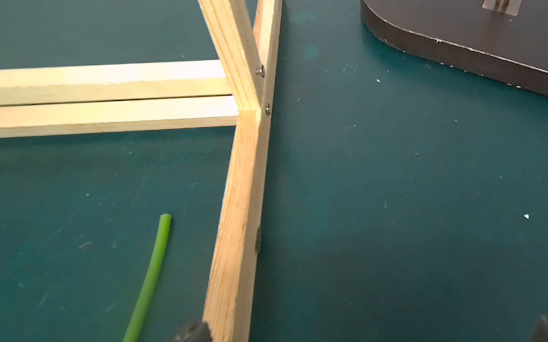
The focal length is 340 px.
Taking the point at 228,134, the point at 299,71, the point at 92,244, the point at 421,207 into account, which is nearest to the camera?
the point at 421,207

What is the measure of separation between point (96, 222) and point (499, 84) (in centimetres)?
25.7

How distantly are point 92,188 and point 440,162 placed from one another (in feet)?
0.65

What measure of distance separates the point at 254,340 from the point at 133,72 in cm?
15.1

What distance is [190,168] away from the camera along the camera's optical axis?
0.22m

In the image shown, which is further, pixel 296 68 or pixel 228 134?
pixel 296 68

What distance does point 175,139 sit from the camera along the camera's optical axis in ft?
0.76

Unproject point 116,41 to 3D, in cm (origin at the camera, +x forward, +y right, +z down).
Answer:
(30.0, -11.6, -9.5)

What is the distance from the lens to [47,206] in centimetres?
22.1

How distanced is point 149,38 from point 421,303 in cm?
26.7

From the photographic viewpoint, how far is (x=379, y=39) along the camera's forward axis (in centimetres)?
24.3

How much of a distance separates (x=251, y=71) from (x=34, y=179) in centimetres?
13.8

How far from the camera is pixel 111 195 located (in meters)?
0.22

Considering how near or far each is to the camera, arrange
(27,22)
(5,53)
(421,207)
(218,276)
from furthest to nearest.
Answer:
(27,22) → (5,53) → (421,207) → (218,276)

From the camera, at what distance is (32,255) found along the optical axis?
205 millimetres

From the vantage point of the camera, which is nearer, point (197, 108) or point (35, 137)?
point (197, 108)

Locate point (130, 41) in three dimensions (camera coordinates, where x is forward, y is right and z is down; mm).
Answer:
(296, -105, -95)

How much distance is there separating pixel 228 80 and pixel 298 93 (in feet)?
0.20

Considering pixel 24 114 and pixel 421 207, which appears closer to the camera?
pixel 421 207

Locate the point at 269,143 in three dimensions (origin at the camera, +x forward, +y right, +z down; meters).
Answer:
(0.214, 0.000, -0.016)

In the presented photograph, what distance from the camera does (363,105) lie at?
217mm

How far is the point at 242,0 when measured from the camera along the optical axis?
165mm

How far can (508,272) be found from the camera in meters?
0.14
